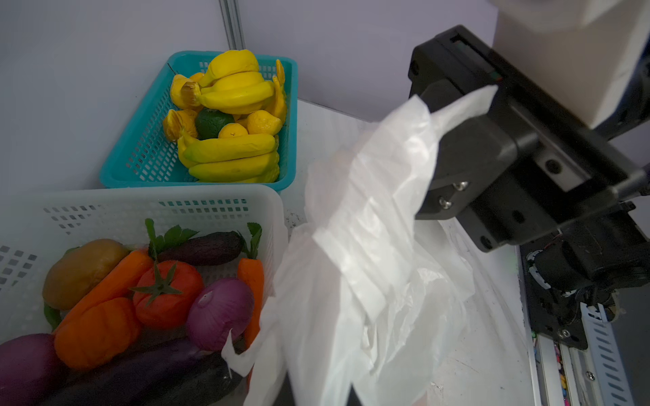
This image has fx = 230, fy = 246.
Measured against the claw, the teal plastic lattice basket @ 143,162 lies left.
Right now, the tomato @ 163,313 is 24.5 cm from the gripper tips.
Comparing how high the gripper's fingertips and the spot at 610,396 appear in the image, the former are higher.
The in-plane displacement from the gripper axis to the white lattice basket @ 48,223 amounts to 34.7 cm left and 7.0 cm down.
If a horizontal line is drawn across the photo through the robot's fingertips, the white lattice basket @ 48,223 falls above it.
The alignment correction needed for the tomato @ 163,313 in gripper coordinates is 17.1 cm left and 13.3 cm down.
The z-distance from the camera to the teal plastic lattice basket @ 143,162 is 36.6 cm.
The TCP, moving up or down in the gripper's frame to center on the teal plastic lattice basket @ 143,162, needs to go 2.6 cm down.
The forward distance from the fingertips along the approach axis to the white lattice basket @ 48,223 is 19.4 cm.
